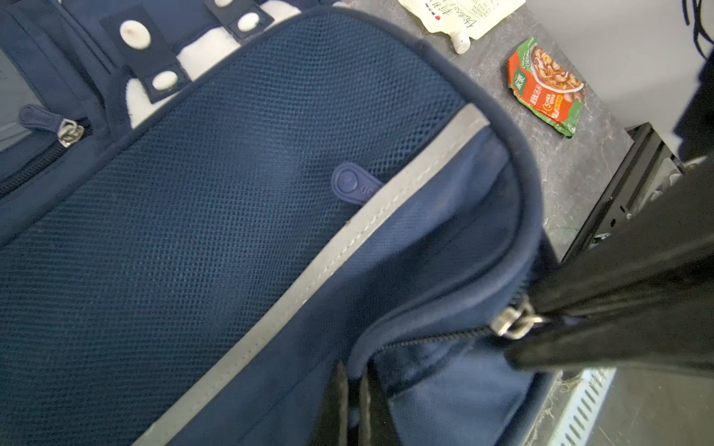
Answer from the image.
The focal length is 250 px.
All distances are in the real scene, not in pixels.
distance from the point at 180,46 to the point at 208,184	0.110m
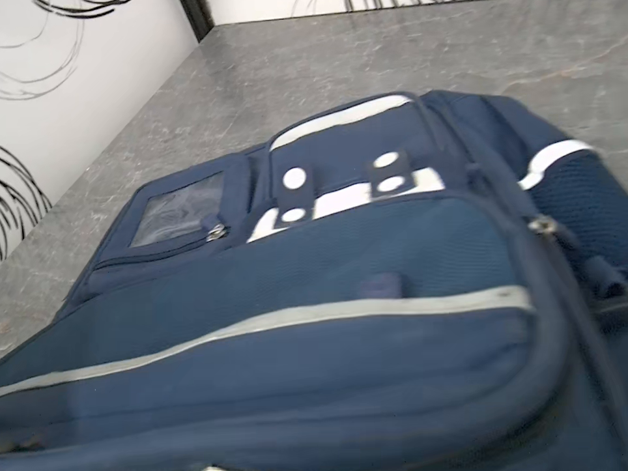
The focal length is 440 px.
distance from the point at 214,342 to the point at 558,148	0.239m
